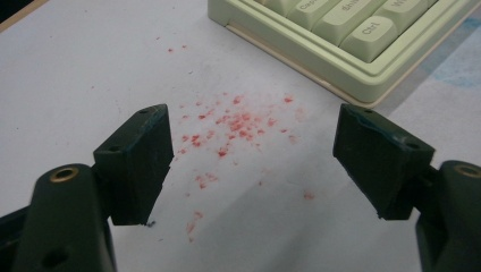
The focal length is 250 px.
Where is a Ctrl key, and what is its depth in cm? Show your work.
Position in the image: (374, 34)
Edges: (353, 55), (389, 21)
Apparent size = sqrt((389 - 353)^2 + (55 - 21)^2) = 50 px
True size ≈ 2.3 cm
Depth = focal length * true size / apparent size = 250 * 2.3 / 50 = 11.5 cm
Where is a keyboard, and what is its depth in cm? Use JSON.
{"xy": [354, 42], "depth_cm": 12.0}
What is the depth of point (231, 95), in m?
0.160
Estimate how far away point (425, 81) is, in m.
0.130
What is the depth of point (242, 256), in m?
0.113
